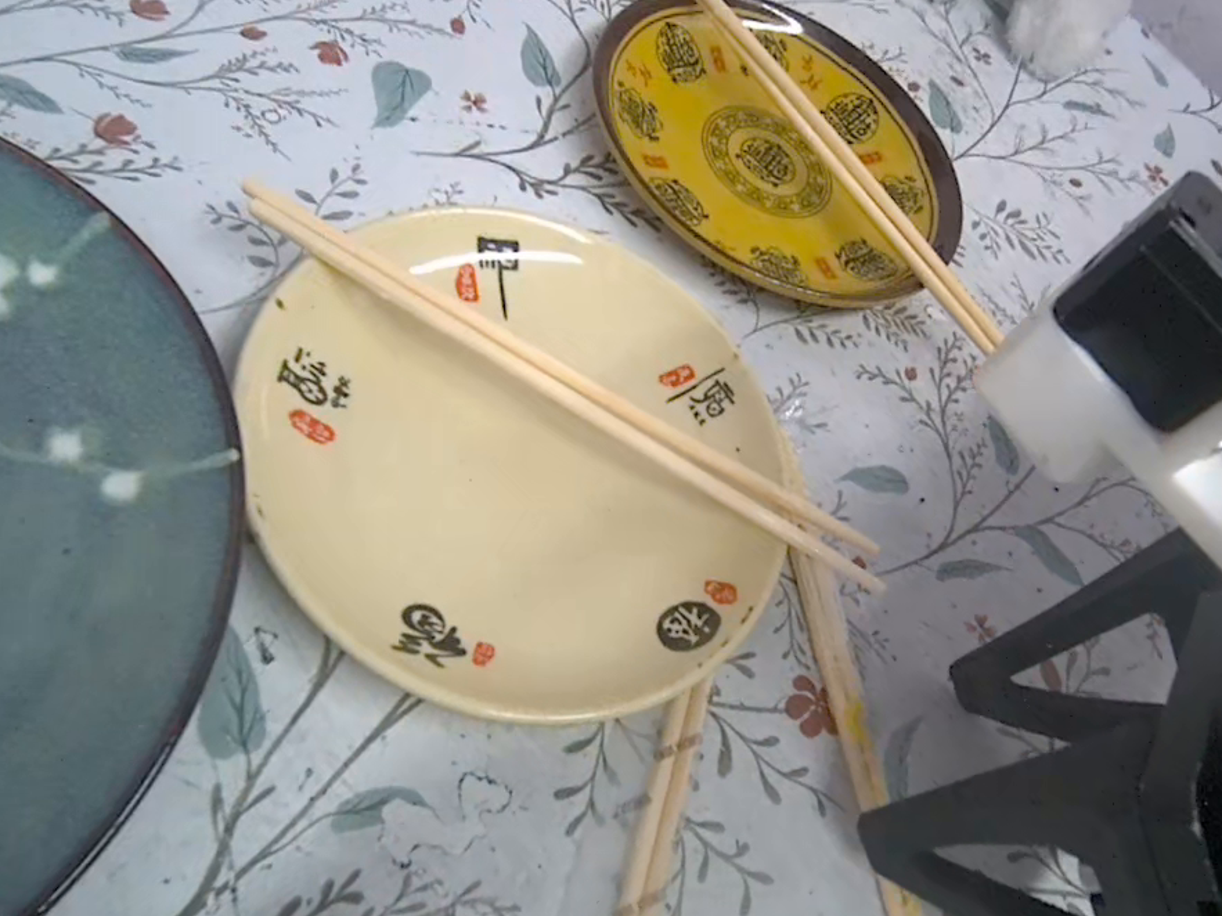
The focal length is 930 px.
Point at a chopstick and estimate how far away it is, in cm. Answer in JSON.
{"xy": [777, 511], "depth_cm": 26.9}
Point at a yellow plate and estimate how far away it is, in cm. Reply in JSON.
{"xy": [482, 545], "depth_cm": 24.1}
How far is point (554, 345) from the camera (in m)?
0.277
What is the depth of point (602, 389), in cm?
27.7
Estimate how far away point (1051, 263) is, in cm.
39.6
